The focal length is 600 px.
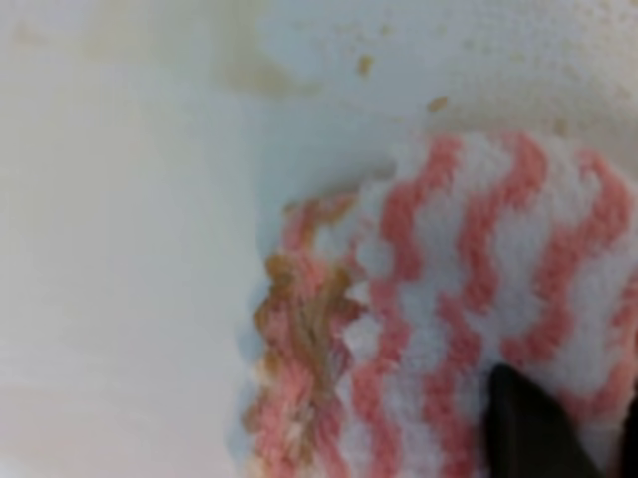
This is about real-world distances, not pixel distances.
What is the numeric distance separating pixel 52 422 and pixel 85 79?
68 mm

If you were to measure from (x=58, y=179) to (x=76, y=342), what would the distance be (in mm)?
32

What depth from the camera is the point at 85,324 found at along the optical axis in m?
0.119

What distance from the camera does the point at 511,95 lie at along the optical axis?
0.130 m

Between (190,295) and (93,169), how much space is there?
3.2 centimetres

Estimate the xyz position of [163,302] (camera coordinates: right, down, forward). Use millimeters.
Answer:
(-28, 9, 118)

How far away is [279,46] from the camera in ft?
0.421

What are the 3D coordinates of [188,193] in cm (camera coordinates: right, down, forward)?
(-2.6, -1.4, 13.4)

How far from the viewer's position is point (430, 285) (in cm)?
11.9

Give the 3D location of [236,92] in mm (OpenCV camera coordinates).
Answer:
(-15, -35, 130)

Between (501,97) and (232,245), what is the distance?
0.219 ft

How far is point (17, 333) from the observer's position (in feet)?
0.392

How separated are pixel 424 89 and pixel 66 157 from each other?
0.074 metres

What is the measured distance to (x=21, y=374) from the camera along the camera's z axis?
121 mm

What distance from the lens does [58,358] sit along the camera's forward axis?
0.396ft

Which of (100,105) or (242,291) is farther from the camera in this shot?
(242,291)

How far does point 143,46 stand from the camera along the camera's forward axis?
0.354 ft

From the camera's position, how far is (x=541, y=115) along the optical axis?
13.1cm

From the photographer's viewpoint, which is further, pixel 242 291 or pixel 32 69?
pixel 242 291

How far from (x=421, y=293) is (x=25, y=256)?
7.6 centimetres
